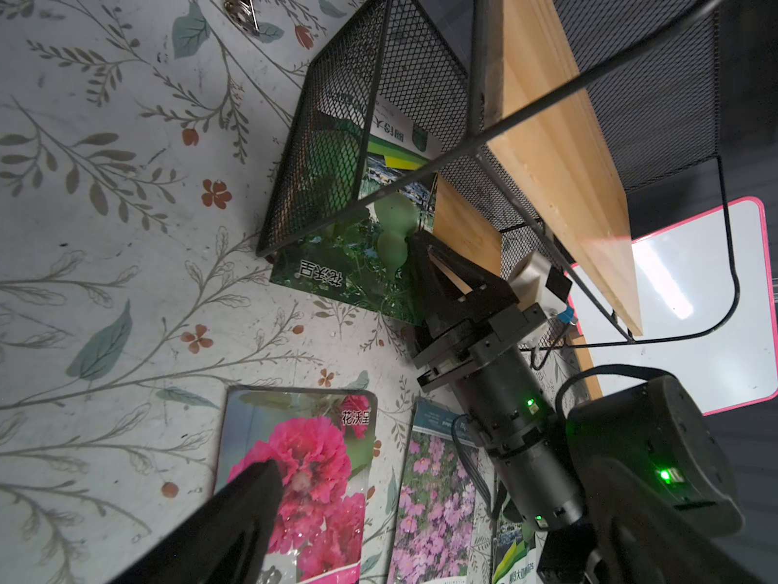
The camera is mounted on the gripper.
> Left or right: which way must the jaws travel to line up with the metal clip located at (246, 21)?
left
> What is the remaining forward travel for the fingers to reach the metal clip located at (246, 21) in mm? Digits only.
214
